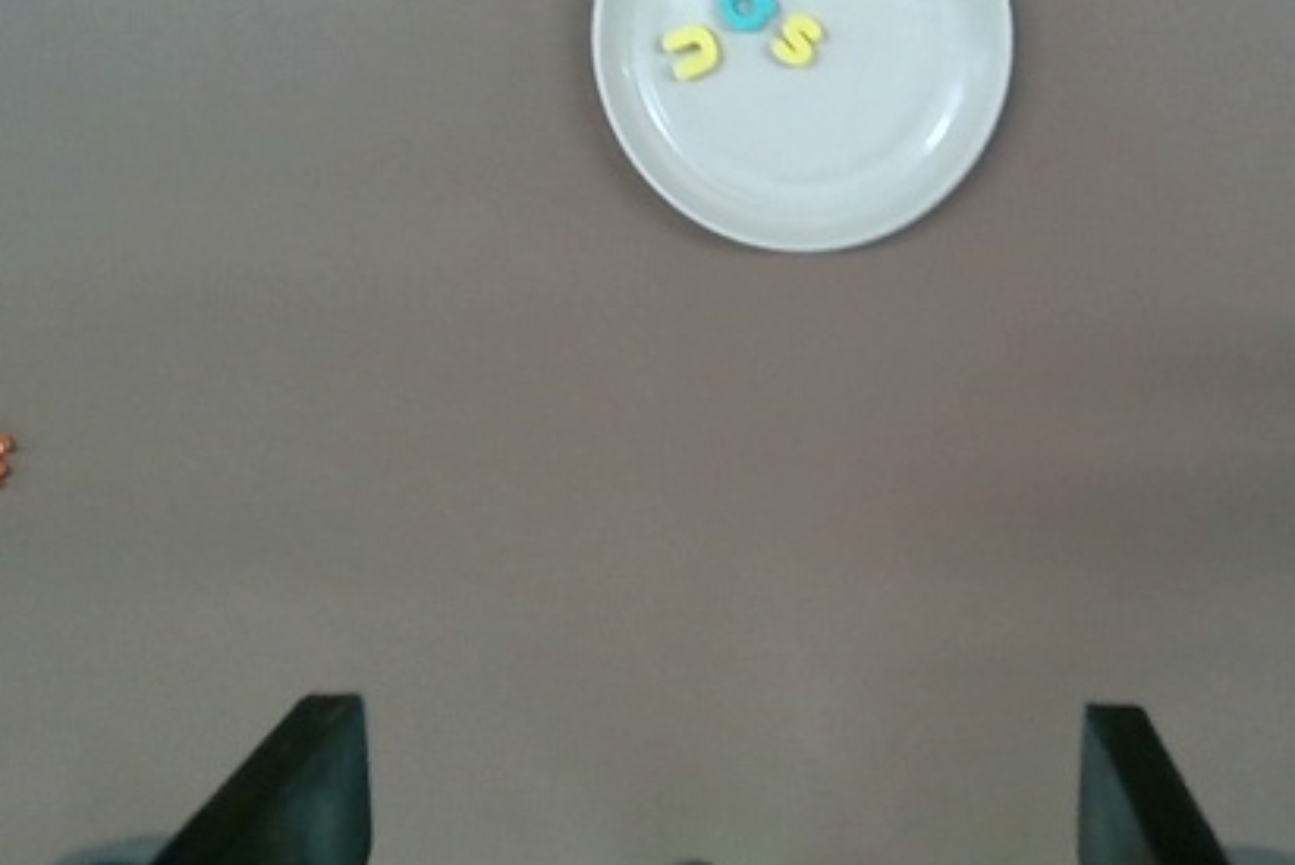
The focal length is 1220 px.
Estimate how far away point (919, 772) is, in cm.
68.6
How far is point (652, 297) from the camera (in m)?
0.626
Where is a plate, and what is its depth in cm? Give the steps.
Position in the image: (803, 1)
Edges: (595, 37), (1010, 37)
Size in the image = 1010 - 595 = 415 px
Real size: about 19.8 cm
Distance = focal length * real size / size in the image = 1220 * 19.8 / 415 = 58.2 cm
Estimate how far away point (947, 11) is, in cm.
58.7
